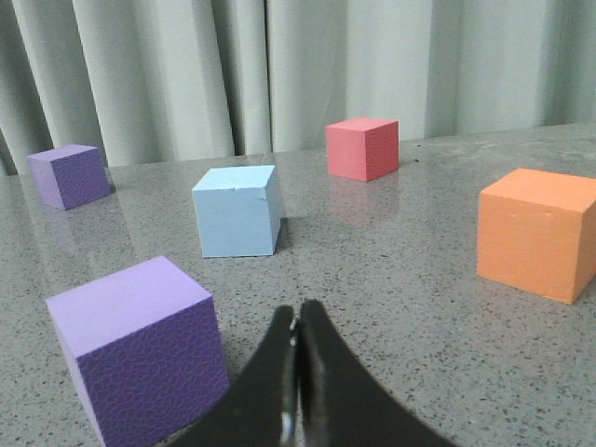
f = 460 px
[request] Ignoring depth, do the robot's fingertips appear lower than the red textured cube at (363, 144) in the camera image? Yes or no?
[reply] Yes.
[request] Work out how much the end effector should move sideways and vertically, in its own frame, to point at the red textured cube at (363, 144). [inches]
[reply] The alignment correction needed for the red textured cube at (363, 144) in the gripper frame is 2.8 in to the right and 1.5 in down.
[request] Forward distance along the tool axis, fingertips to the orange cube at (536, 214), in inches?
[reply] Something like 6.4 in.
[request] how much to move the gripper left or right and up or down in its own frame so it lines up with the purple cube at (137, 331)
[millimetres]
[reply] To center the purple cube at (137, 331) on the tool axis, the gripper moves 70 mm to the left and 45 mm down.
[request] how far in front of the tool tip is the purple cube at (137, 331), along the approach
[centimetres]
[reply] I'd say 6.7 cm.
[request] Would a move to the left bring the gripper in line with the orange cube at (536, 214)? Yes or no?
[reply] no
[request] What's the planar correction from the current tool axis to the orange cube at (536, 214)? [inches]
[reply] The in-plane displacement from the gripper axis to the orange cube at (536, 214) amounts to 5.5 in to the right and 1.1 in down.
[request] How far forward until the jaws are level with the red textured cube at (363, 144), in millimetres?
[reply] 411 mm in the pointing direction.
